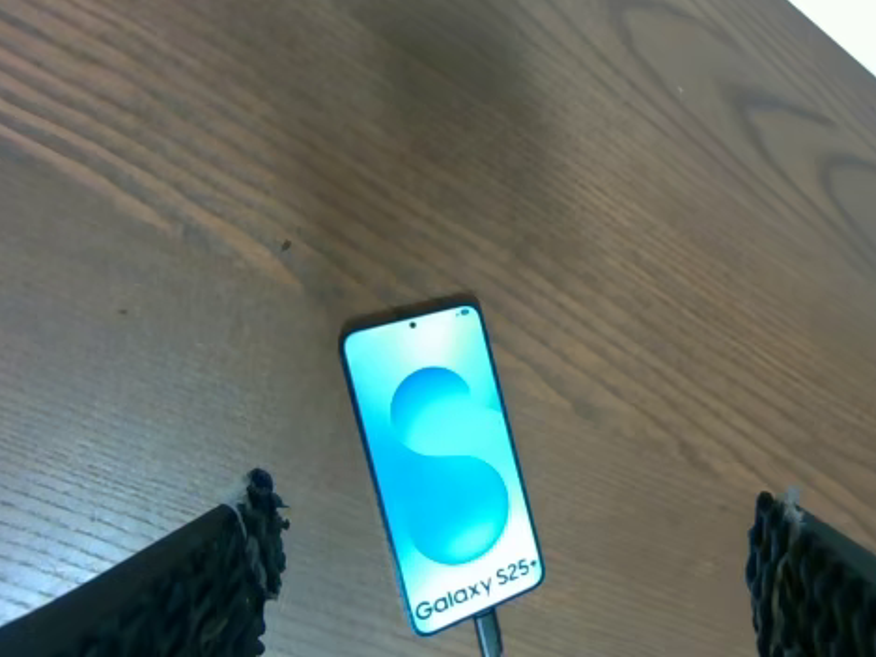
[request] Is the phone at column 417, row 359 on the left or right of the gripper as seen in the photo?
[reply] left
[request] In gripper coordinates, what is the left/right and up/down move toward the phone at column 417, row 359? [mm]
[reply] left: 51 millimeters, then down: 78 millimeters
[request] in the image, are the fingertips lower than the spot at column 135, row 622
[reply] no
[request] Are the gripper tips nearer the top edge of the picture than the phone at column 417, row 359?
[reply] no
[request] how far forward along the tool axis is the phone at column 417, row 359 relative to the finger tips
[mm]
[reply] 193 millimeters
